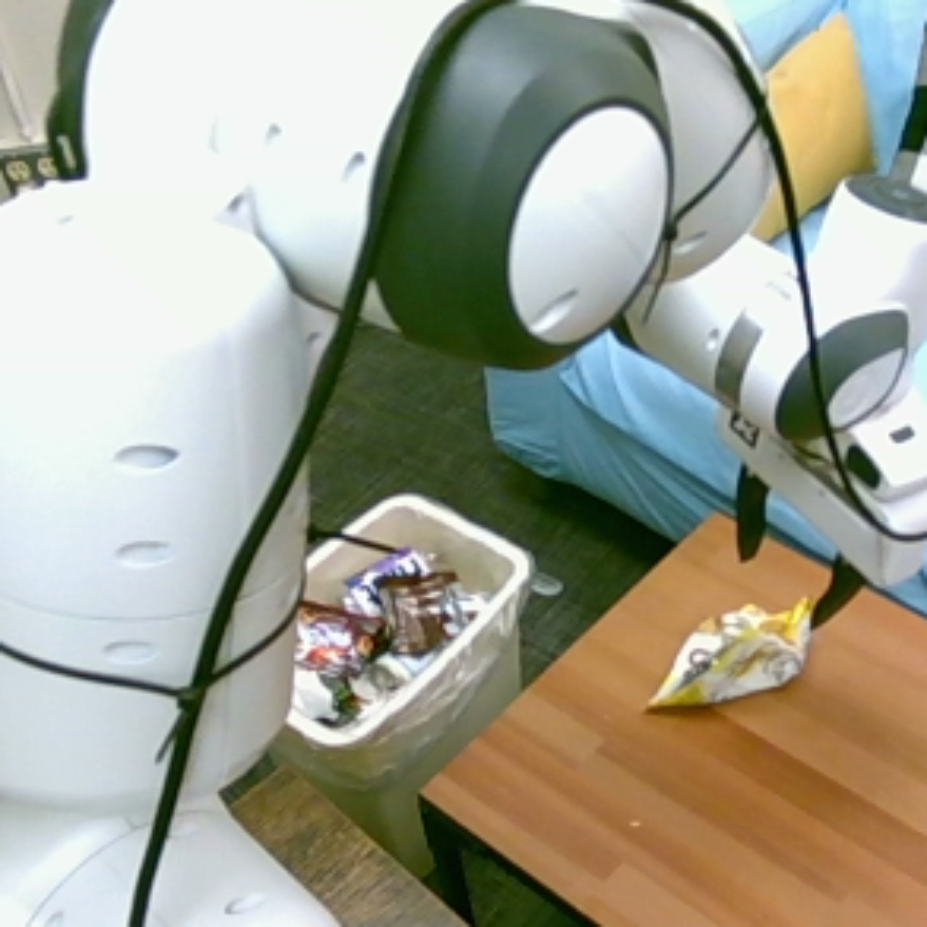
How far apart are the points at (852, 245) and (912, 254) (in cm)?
3.8
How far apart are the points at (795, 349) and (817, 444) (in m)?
0.14
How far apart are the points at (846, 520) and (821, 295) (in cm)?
20.7
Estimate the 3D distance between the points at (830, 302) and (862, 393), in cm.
6.1
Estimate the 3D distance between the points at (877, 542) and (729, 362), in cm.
19.8
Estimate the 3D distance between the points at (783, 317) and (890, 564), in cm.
21.7
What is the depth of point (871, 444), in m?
0.81
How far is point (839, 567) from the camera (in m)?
0.91
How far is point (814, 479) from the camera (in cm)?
88.6
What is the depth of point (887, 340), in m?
0.72
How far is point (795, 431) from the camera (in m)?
0.73
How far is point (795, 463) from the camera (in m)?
0.90
